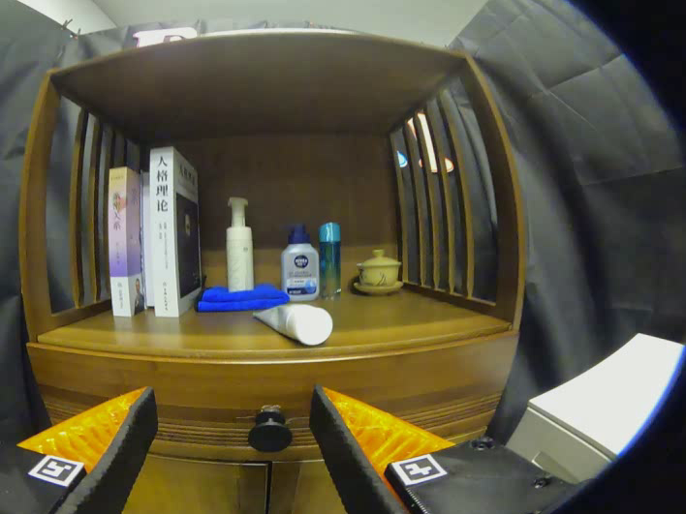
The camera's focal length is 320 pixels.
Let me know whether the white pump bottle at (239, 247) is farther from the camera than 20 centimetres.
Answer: Yep.
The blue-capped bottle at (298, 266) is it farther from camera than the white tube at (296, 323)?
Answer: Yep.
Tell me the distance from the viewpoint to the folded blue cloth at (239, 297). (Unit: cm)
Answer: About 43 centimetres.
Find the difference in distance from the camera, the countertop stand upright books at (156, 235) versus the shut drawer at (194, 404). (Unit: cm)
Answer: About 14 centimetres.
